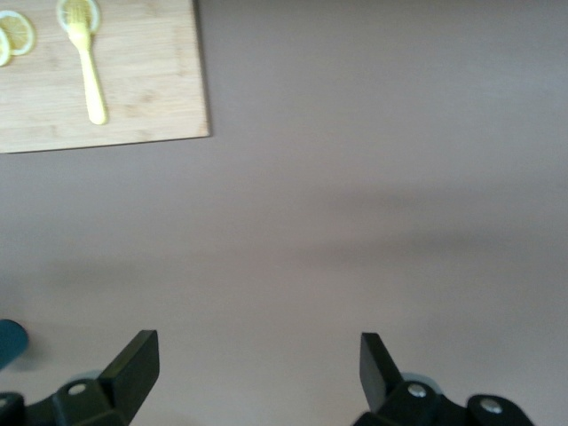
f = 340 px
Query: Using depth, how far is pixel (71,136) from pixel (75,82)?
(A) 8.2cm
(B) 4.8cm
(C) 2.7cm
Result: A
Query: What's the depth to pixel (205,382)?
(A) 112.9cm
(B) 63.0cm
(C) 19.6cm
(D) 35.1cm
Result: B
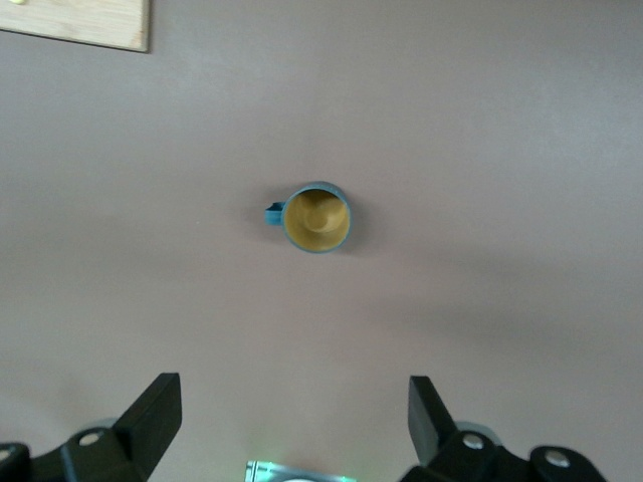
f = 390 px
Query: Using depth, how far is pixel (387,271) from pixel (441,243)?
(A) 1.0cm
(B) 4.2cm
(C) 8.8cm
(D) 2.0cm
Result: C
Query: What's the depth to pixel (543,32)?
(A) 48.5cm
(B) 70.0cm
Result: A
